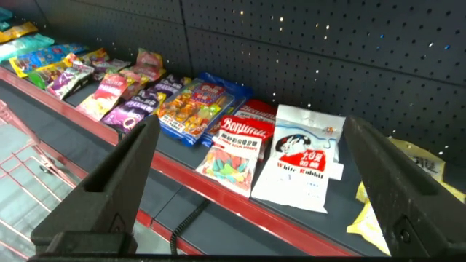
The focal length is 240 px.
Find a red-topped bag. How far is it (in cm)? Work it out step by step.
Position in the image: (228, 163)
Opposite edges: (222, 184), (254, 119)
Size in the image = √((254 - 222)² + (184 - 119)²) = 72 px
Actual size ≈ 16.5 cm
Depth = focal length · actual size / size in the image = 240 · 16.5 / 72 = 55.0 cm
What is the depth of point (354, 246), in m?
0.406
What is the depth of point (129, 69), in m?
0.798
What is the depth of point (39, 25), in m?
1.101
